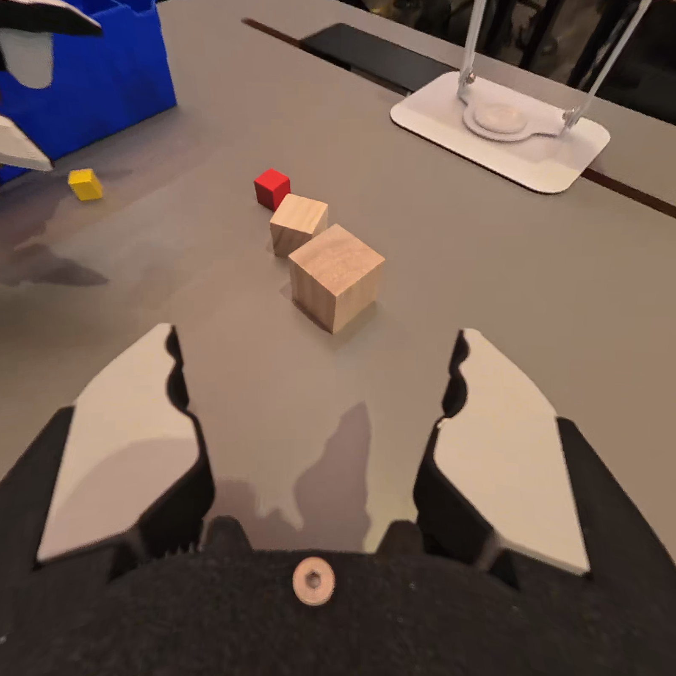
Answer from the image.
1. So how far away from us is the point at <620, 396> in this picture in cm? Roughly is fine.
27 centimetres
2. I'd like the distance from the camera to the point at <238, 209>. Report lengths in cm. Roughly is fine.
34 centimetres
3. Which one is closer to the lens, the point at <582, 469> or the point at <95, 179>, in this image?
the point at <582, 469>
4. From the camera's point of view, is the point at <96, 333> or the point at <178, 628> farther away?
the point at <96, 333>
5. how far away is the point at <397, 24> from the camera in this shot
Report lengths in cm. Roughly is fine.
57 centimetres
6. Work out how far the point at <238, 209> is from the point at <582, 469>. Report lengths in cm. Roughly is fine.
35 centimetres
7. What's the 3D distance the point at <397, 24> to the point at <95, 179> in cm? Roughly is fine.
55 centimetres
